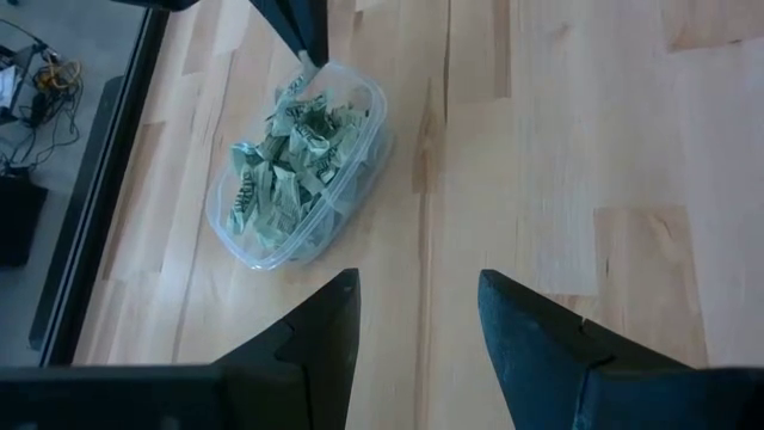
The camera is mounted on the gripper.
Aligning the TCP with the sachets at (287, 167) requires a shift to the left.
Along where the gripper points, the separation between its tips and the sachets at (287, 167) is 6.4in.
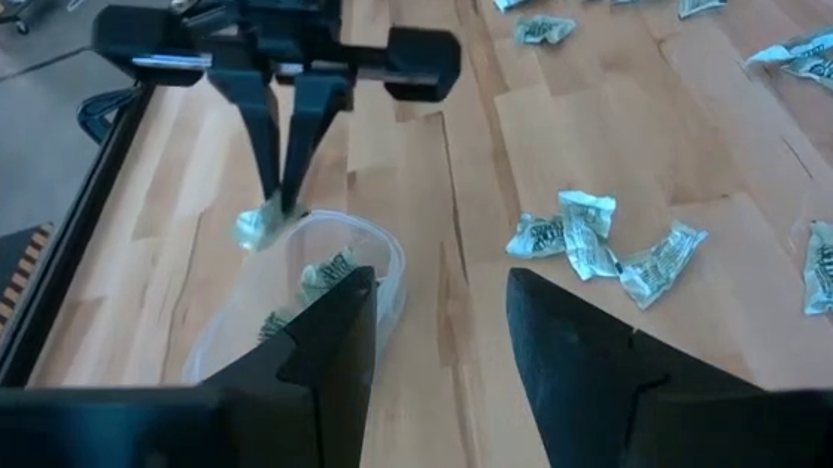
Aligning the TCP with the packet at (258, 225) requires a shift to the left.
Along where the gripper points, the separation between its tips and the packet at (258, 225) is 5.2in.
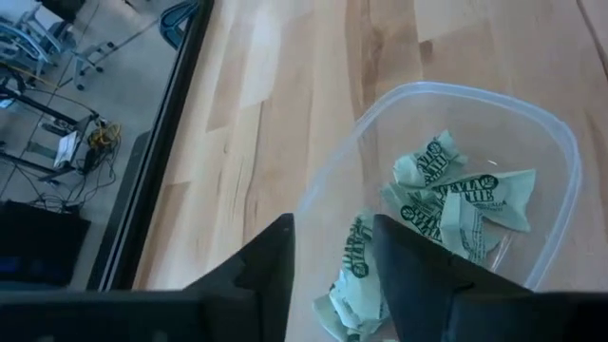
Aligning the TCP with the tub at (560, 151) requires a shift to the right.
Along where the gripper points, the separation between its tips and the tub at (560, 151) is 1.8in.
